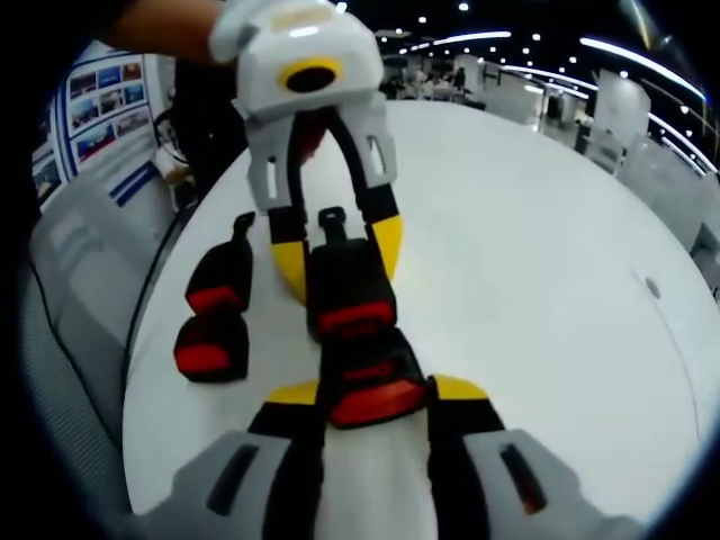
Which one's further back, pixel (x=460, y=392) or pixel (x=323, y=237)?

That's pixel (x=323, y=237).

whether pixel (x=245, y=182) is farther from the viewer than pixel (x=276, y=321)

Yep

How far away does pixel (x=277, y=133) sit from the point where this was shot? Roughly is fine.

Roughly 0.12 m from the viewpoint.

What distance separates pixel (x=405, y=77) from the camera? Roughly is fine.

It's about 3.76 m away.

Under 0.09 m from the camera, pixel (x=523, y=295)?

Nope

